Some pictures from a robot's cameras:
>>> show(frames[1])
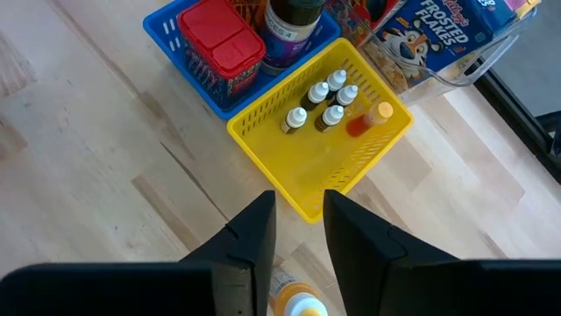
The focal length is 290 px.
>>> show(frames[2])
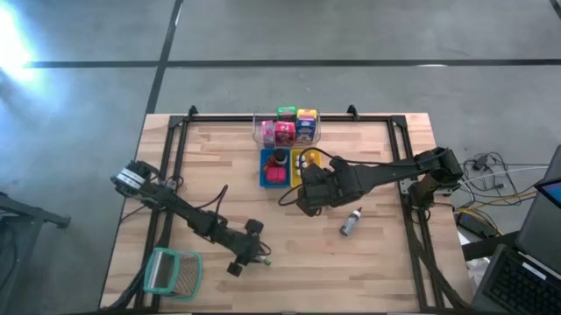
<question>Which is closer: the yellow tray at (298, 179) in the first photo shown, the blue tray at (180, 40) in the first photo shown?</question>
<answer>the blue tray</answer>
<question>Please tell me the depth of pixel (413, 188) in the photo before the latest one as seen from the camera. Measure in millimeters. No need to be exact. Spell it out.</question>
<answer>three hundred thirty-one millimetres</answer>
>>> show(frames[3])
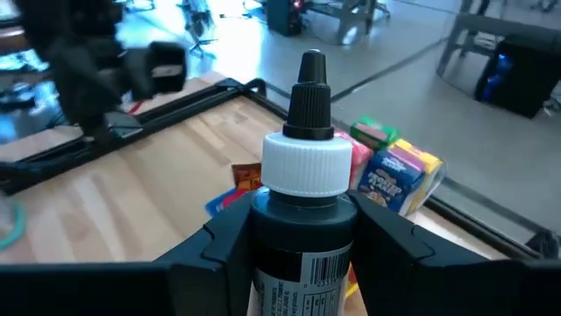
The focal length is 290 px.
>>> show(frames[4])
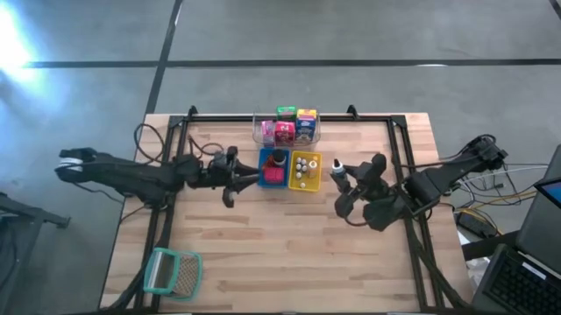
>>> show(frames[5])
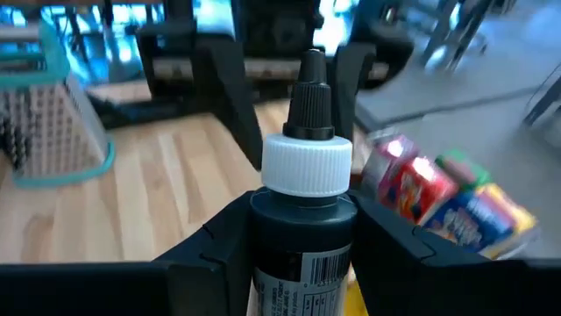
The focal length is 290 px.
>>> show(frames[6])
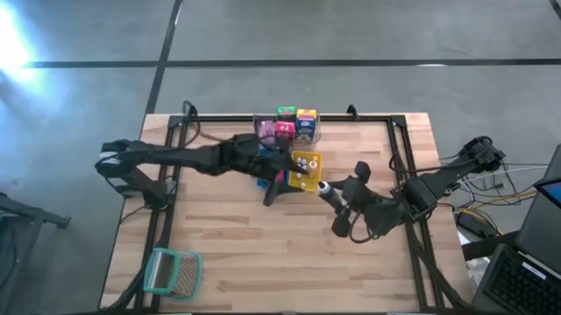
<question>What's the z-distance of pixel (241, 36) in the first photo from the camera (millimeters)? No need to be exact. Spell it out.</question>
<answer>two hundred twenty-seven millimetres</answer>
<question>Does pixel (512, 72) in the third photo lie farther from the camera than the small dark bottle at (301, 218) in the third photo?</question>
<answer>yes</answer>
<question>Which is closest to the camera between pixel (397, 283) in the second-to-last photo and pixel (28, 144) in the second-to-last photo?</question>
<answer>pixel (397, 283) in the second-to-last photo</answer>
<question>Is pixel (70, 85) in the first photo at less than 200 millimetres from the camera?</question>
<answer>no</answer>
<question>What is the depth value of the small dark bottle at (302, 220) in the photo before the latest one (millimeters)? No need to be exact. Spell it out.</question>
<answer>seventy-nine millimetres</answer>
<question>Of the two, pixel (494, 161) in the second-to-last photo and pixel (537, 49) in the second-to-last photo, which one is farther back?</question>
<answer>pixel (537, 49) in the second-to-last photo</answer>
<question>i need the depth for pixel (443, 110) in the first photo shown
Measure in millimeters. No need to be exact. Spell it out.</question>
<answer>three hundred sixty-three millimetres</answer>
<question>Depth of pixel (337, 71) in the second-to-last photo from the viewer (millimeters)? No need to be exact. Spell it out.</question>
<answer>one hundred eighty-three millimetres</answer>
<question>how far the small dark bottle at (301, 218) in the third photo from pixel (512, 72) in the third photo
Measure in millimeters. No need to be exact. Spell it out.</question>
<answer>two thousand eight hundred thirty-six millimetres</answer>
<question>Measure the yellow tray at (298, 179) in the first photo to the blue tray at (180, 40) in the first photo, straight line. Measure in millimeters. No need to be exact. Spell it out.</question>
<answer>one hundred seventy-two millimetres</answer>
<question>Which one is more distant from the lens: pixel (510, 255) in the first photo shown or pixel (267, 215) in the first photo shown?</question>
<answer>pixel (510, 255) in the first photo shown</answer>
